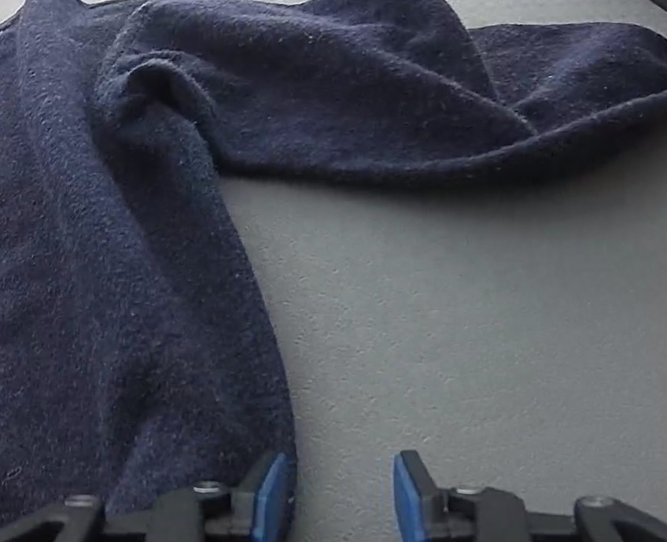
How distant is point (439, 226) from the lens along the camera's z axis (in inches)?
9.63

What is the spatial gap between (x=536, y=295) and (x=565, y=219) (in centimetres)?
4.5

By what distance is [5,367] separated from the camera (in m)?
0.211

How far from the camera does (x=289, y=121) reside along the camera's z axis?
28.4 cm

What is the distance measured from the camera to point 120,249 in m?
0.207

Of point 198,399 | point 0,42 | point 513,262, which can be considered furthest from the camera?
point 0,42

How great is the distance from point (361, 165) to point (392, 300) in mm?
65

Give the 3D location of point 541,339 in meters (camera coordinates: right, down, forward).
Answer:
(0.078, 0.025, 0.209)

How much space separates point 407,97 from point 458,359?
0.128 m

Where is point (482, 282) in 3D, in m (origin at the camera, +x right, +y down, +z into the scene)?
(0.059, 0.004, 0.226)

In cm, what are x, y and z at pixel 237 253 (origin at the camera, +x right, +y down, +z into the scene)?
(-3.7, -0.7, 22.3)

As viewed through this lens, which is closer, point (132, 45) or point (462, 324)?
point (462, 324)

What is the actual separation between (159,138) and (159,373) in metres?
0.121

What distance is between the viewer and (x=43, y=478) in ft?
0.588

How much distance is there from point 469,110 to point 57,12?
0.997 ft

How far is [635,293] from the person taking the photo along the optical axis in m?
0.217

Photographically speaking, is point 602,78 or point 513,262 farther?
point 602,78

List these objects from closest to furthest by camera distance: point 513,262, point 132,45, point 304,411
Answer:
point 304,411 < point 513,262 < point 132,45

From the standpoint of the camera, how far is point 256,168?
26.8cm

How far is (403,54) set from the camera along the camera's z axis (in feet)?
0.948

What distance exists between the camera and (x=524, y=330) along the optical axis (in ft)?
0.696

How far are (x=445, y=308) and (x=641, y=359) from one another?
0.079 m

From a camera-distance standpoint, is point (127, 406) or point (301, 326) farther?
point (301, 326)
